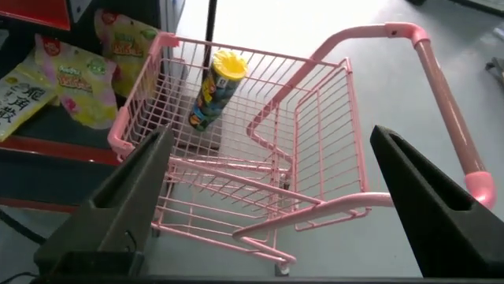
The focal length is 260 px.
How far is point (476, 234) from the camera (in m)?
0.069
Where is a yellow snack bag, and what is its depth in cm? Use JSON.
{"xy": [77, 70], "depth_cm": 53.8}
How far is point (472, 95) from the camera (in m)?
2.258
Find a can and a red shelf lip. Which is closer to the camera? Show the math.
Can: pixel (228, 66), depth: about 46.6 cm
Red shelf lip: pixel (46, 12), depth: about 29.5 cm
Compare the depths: 29.5 < 46.6
Closer to the camera: red shelf lip
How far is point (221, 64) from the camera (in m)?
0.463
